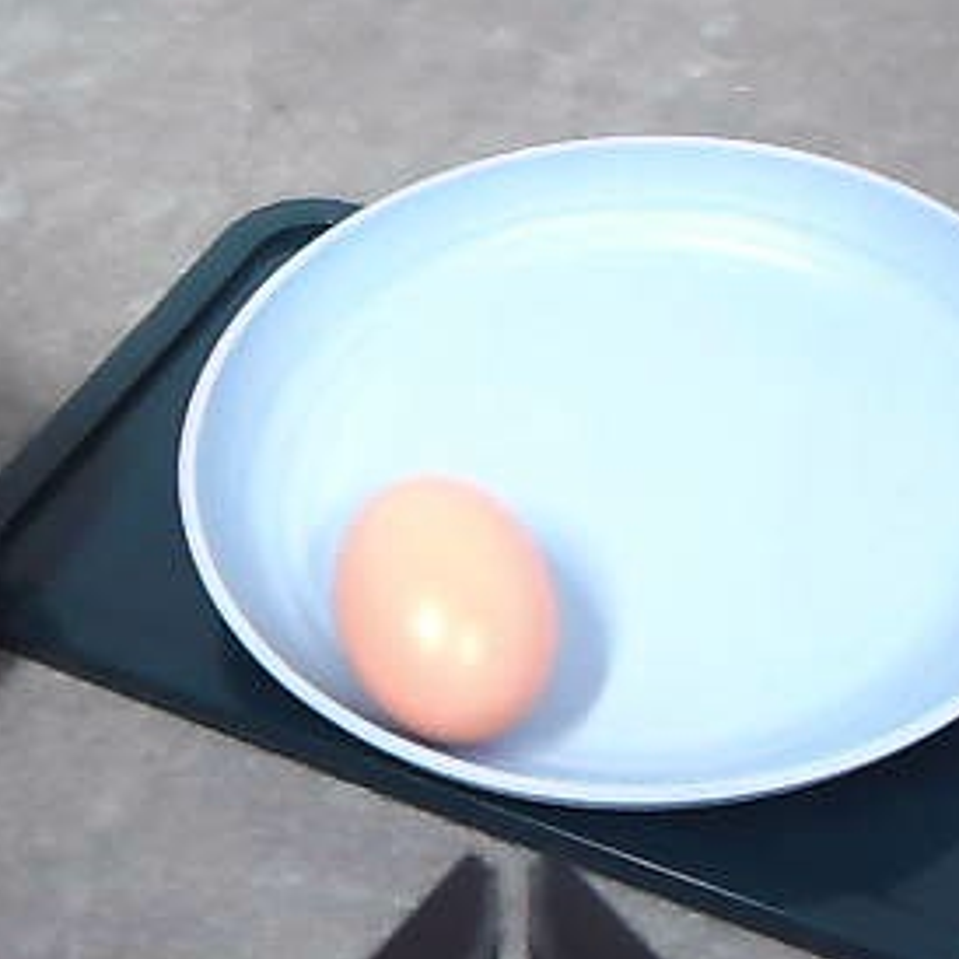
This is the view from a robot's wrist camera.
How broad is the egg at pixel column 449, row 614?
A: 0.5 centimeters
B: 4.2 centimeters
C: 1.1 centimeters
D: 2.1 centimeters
B

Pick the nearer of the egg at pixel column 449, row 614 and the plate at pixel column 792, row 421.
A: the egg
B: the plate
A

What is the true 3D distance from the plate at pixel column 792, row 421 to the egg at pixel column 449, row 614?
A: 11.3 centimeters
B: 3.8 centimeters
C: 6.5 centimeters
A

